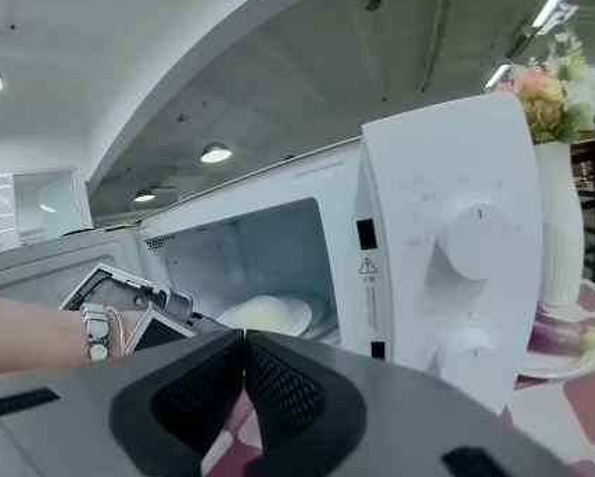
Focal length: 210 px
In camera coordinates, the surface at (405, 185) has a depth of eleven centimetres.
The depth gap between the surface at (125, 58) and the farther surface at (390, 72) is two hundred four centimetres.
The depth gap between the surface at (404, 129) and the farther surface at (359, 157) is four centimetres.
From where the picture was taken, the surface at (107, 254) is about twenty-two centimetres away.
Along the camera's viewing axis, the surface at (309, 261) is forty-five centimetres out.
